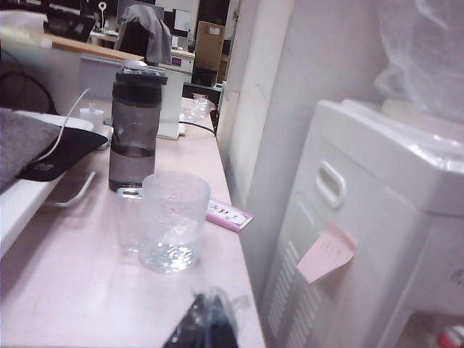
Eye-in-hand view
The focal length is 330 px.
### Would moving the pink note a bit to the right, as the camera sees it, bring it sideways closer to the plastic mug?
No

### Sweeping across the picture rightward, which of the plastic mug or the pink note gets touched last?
The pink note

